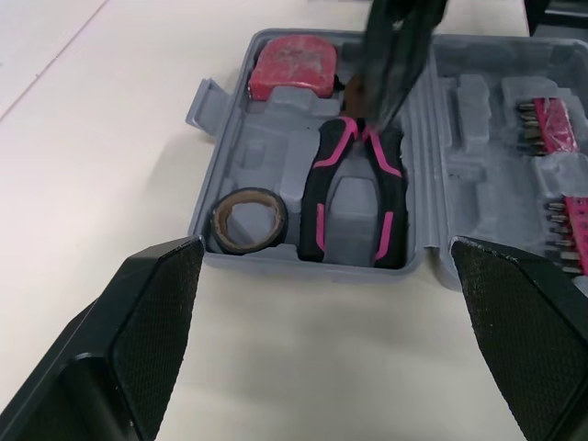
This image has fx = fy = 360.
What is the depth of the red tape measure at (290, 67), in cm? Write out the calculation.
Actual size ~ 5.8 cm
Edges: (254, 67), (335, 67)
Size in the image = 335 - 254 = 81 px
Distance = focal length * actual size / size in the image = 360 * 5.8 / 81 = 25.8 cm
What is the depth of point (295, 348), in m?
0.17
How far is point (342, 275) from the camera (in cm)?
17.7
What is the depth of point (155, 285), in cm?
6.9
